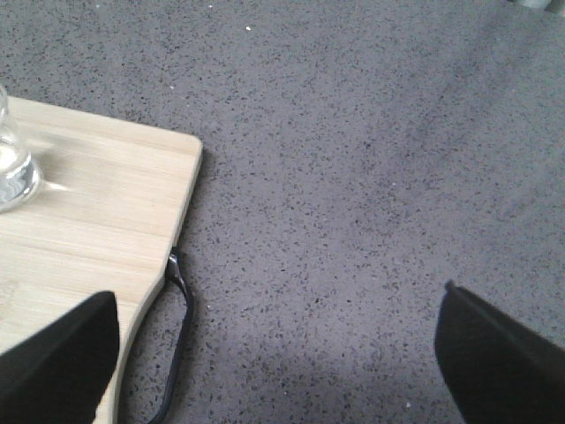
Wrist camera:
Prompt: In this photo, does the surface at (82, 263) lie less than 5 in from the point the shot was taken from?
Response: No.

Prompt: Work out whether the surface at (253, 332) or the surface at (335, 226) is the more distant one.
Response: The surface at (335, 226).

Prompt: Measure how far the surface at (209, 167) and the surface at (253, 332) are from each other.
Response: 4.6 in.

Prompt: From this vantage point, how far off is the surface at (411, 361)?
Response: 9.8 in.

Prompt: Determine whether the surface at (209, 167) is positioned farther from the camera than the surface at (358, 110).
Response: No.

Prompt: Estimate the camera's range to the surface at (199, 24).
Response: 14.9 in.

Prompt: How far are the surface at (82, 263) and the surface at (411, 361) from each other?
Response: 7.4 in.

